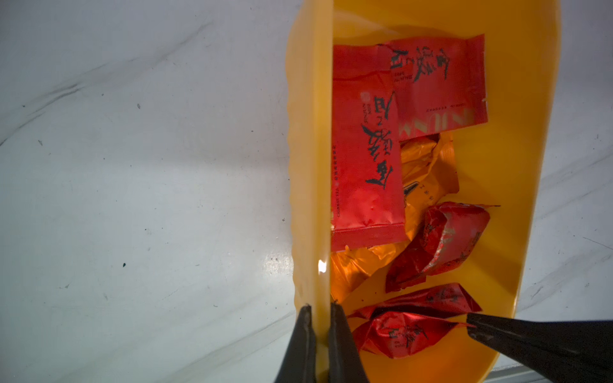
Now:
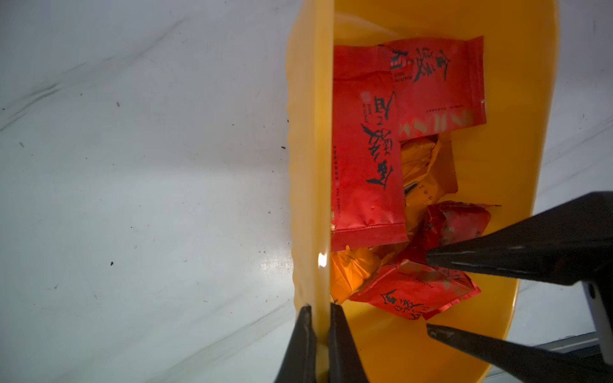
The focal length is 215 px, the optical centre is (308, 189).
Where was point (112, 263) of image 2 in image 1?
[124, 264]
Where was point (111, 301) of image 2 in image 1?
[121, 303]
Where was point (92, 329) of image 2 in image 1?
[101, 329]
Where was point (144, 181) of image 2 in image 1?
[160, 184]
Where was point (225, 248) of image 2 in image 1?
[238, 254]
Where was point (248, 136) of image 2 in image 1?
[266, 143]
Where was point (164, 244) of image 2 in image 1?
[177, 248]
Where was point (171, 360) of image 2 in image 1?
[178, 363]
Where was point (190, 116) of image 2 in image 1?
[210, 121]
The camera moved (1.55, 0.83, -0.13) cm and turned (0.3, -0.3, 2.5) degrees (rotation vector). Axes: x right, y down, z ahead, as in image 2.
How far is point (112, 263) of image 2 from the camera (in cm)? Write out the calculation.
Match in image 1: (124, 264)
Lens distortion: small
Corrected for the turn = (124, 264) rotated by (-0.3, 0.3, -2.5) degrees = (129, 273)
Shift in x = 129 - 112 = 17 px
Pixels from centre = 129 - 308 = -179 px
Depth = (focal length * move right - pixels from centre * move ahead) / shift = (215 * 1.55 - (-179) * (-0.13)) / 17 = (333.25 - 23.27) / 17 = 309.98 / 17 = 18.2 cm
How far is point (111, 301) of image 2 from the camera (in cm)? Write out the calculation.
Match in image 1: (121, 303)
Lens distortion: small, but non-square pixels can throw off triangulation
Estimated depth ≈ 18.4 cm
